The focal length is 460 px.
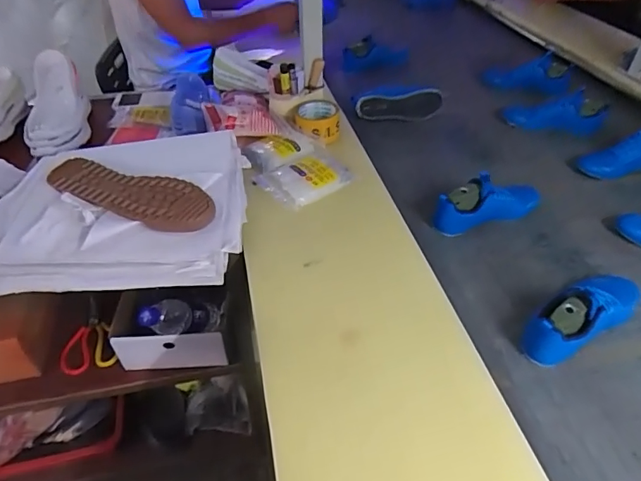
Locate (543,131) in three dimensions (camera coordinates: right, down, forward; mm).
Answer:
(561, -277, 1146)

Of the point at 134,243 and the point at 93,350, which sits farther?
the point at 93,350

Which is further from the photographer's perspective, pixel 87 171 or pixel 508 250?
pixel 508 250

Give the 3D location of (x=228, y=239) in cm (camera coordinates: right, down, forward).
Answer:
(-13.7, -0.3, 68.3)

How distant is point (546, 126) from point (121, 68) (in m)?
1.22

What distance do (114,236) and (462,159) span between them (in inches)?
28.93

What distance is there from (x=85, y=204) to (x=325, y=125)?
448mm

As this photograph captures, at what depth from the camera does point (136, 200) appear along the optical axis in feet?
2.25

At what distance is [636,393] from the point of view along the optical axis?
0.62 metres

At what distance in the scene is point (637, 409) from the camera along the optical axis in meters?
0.60

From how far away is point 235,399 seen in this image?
44.55 inches

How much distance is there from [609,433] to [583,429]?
2.9 cm

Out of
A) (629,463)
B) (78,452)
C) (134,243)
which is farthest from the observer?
(78,452)

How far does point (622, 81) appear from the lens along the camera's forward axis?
1.31 meters

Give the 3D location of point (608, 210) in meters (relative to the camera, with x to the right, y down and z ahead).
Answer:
(0.569, -0.062, 0.914)

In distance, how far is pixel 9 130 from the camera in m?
0.92

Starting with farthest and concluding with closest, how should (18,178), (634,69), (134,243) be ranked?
1. (634,69)
2. (18,178)
3. (134,243)

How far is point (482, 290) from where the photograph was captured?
732 mm

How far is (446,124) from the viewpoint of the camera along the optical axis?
3.617ft

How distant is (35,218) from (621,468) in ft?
2.73

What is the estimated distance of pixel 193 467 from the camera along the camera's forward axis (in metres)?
1.10

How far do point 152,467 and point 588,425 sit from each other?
0.92 meters

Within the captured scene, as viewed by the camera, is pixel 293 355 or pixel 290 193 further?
pixel 290 193
